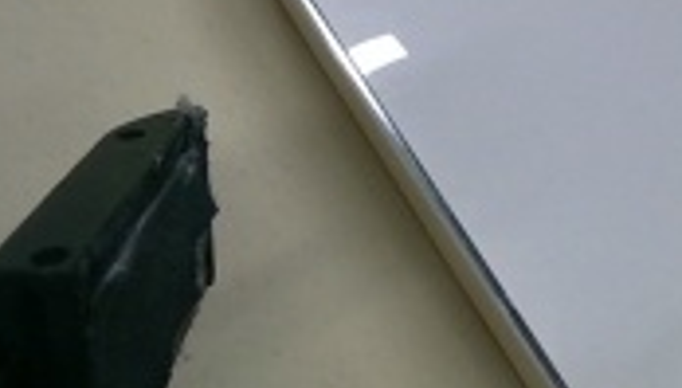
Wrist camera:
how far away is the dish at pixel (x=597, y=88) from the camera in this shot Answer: 0.196 metres
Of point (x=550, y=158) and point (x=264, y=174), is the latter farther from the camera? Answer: No
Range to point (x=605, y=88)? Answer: 0.198 metres
